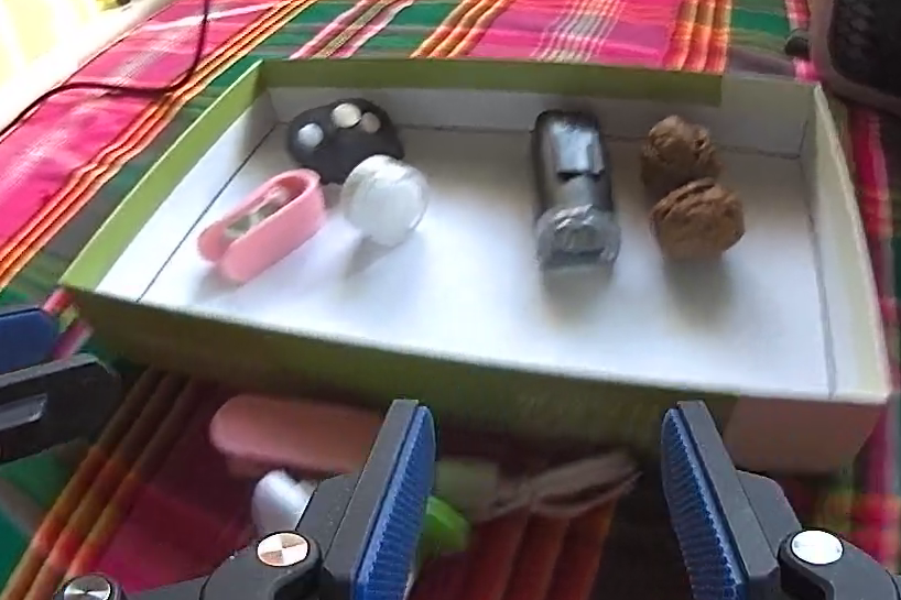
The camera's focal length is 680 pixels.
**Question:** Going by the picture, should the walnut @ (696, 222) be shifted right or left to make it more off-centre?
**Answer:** right

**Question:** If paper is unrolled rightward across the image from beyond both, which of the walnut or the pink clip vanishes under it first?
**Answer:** the pink clip

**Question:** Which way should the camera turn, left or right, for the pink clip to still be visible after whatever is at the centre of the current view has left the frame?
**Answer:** left

